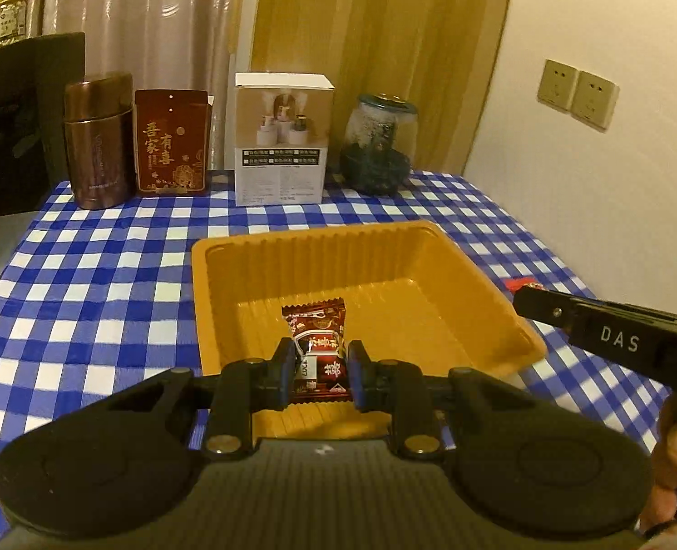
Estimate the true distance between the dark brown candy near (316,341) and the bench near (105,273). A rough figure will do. 305 millimetres
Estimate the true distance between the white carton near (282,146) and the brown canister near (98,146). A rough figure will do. 267 millimetres
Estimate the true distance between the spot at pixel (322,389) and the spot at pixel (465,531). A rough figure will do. 99 millimetres
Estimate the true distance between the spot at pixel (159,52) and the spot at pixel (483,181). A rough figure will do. 1255 millimetres
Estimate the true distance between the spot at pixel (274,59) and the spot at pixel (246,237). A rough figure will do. 354 millimetres
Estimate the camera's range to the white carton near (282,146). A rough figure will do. 442 millimetres
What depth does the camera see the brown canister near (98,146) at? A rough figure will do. 357 millimetres
